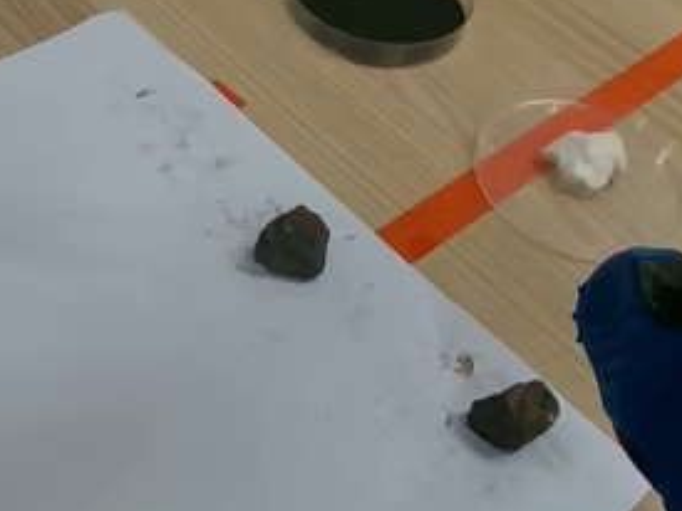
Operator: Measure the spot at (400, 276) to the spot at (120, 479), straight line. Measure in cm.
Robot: 12.9
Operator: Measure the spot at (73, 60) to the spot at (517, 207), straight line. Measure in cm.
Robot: 19.9
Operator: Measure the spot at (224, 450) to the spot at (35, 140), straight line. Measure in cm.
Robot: 15.5
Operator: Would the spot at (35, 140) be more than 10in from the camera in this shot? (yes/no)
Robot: yes
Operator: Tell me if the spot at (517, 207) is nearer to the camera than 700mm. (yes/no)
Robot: yes
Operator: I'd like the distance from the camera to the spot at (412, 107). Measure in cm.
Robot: 42.9
